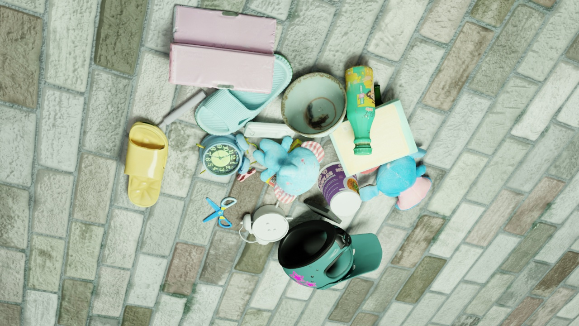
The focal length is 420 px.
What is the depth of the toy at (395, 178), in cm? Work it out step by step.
Edge pixels: (361, 200), (426, 169)
True size across the line of sight ≈ 20.1 cm
Apparent size = sqrt((426 - 361)^2 + (200 - 169)^2) = 72 px
Depth = focal length * true size / apparent size = 420 * 20.1 / 72 = 117.2 cm
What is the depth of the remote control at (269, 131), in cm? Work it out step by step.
Edge pixels: (243, 131), (295, 133)
True size across the line of sight ≈ 13.4 cm
Apparent size = sqrt((295 - 243)^2 + (133 - 131)^2) = 52 px
Depth = focal length * true size / apparent size = 420 * 13.4 / 52 = 108.2 cm
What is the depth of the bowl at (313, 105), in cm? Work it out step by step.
Edge pixels: (315, 72), (315, 138)
True size across the line of sight ≈ 16.2 cm
Apparent size = 138 - 72 = 66 px
Depth = focal length * true size / apparent size = 420 * 16.2 / 66 = 103.1 cm
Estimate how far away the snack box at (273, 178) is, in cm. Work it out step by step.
Edge pixels: (300, 139), (268, 185)
True size across the line of sight ≈ 15.5 cm
Apparent size = sqrt((300 - 268)^2 + (185 - 139)^2) = 56 px
Depth = focal length * true size / apparent size = 420 * 15.5 / 56 = 116.2 cm
